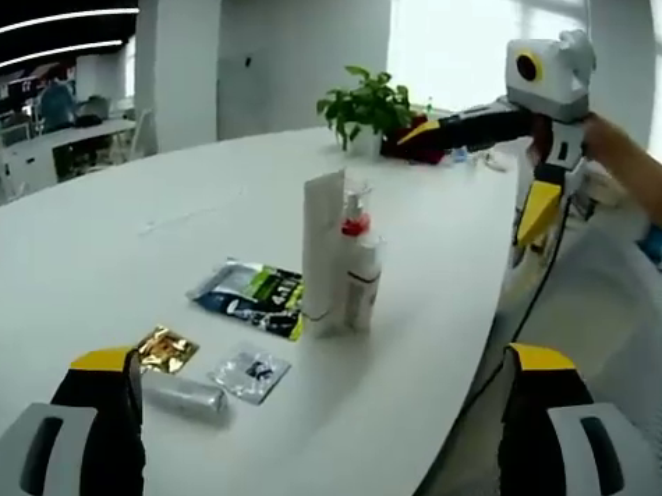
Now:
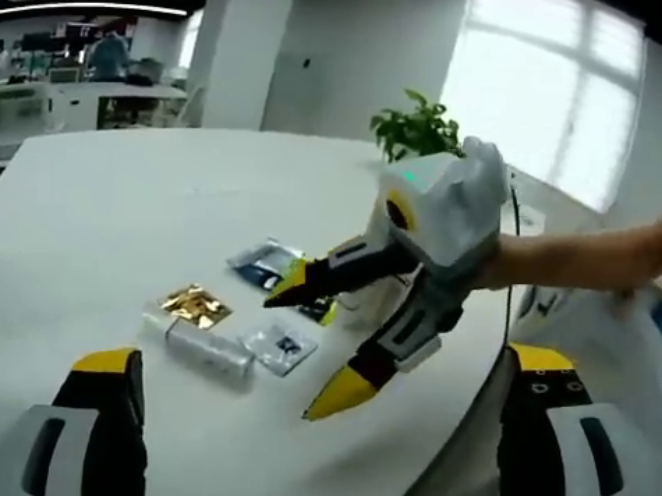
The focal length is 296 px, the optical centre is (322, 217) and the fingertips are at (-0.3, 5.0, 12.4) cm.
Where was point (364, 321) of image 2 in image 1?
[335, 325]
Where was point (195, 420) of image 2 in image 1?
[182, 464]
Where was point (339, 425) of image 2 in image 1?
[327, 442]
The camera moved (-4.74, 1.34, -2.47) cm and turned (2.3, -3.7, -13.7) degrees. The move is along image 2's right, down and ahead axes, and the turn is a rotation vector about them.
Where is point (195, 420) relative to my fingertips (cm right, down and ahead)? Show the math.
In image 1: (182, 464)
Lens distortion: too large to triangulate
Depth by eye ≈ 18.6 cm
Right of the camera ≈ -10.5 cm
Down from the camera ≈ 16.8 cm
From the fingertips = (right, down, depth) - fingertips = (-10.5, 16.8, 18.6) - (-0.3, 5.0, 12.4) = (-10.2, 11.8, 6.2) cm
Would closing now pinch that exact spot? no
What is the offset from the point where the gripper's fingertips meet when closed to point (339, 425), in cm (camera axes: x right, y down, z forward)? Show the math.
In image 1: (327, 442)
Lens distortion: too large to triangulate
Depth by eye ≈ 21.8 cm
Right of the camera ≈ 1.5 cm
Down from the camera ≈ 18.7 cm
From the fingertips = (right, down, depth) - fingertips = (1.5, 18.7, 21.8) - (-0.3, 5.0, 12.4) = (1.8, 13.7, 9.4) cm
Would closing now pinch that exact spot? no
